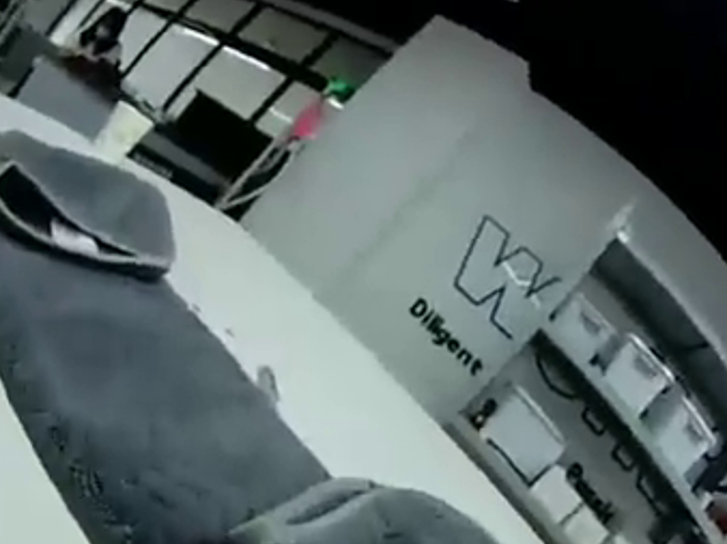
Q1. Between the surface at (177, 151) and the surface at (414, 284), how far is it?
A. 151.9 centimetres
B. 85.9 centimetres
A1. A

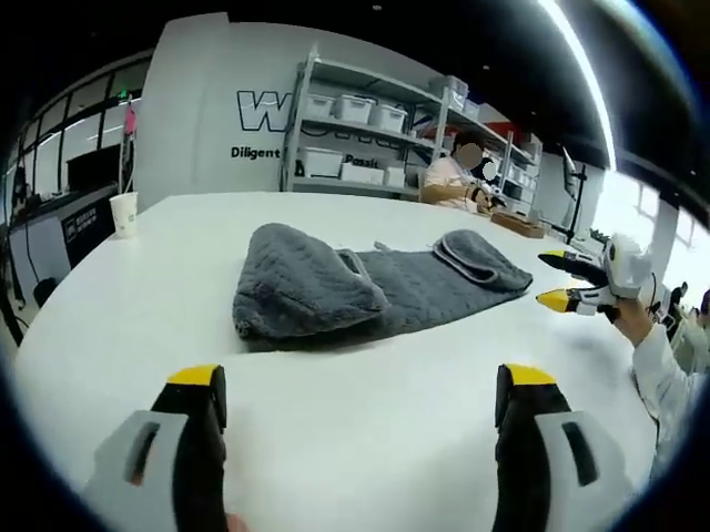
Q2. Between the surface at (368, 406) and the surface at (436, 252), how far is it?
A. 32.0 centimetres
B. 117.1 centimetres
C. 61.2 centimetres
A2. A

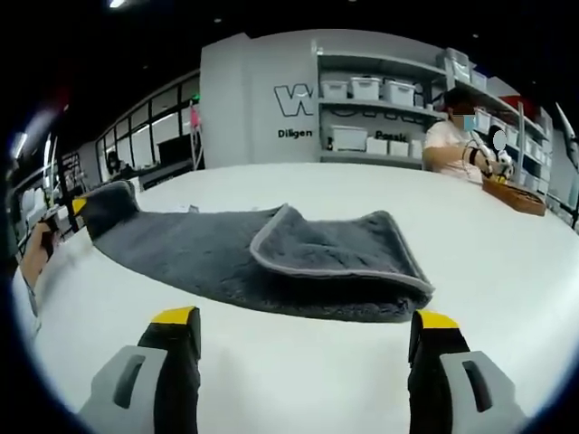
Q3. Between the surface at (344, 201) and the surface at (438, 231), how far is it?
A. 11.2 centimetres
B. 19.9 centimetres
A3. B

